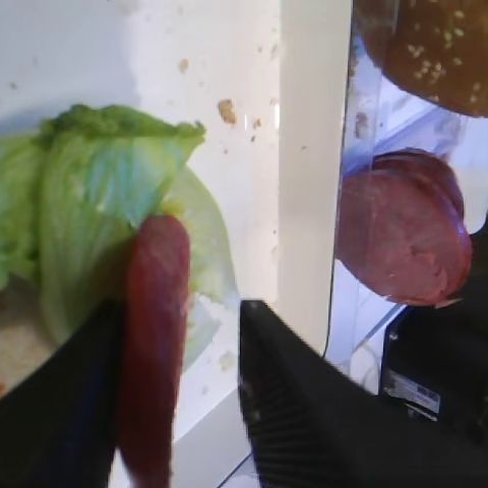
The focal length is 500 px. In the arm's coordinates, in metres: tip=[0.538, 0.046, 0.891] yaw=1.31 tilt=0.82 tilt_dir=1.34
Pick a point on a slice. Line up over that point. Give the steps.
Slice: at (151, 345)
Going straight down, the gripper lands at: (68, 276)
Offset right in the image ≈ -0.017 m (as if seen from straight overhead; perspective puts the point's pixel right of the landing spot)
Offset up in the image ≈ 0.009 m (as if seen from straight overhead; perspective puts the point's pixel below the landing spot)
Image right, in the arm's axes = (cos(yaw), sin(yaw)) = (cos(1.31), sin(1.31)) = (0.258, 0.966)
Image up, in the arm's axes = (-sin(yaw), cos(yaw)) = (-0.966, 0.258)
Move = offset right × image right + offset up × image up = -0.017 × (0.258, 0.966) + 0.009 × (-0.966, 0.258) = (-0.013, -0.014) m
New position = tip + move = (0.538, 0.046) + (-0.013, -0.014) = (0.525, 0.032) m
Length of the move = √((-0.013)² + (-0.014)²) = 0.019 m
Lined up before moving (within 0.02 m)? 0.019 < 0.02, so yes
